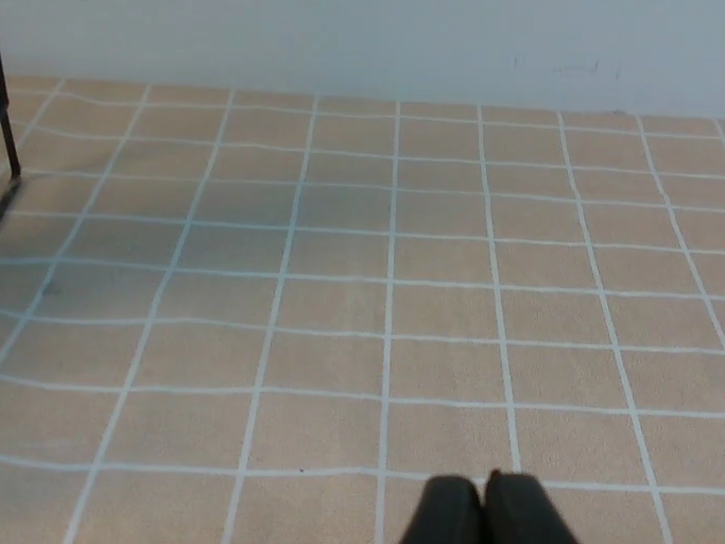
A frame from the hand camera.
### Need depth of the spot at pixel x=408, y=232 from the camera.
That's 18.1 inches.

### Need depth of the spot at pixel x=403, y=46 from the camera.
That's 22.8 inches.

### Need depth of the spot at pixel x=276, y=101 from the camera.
That's 22.6 inches.

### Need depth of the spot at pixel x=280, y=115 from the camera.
That's 22.0 inches.

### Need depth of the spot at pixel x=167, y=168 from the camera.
That's 19.6 inches.

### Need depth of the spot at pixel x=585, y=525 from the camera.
That's 12.4 inches.

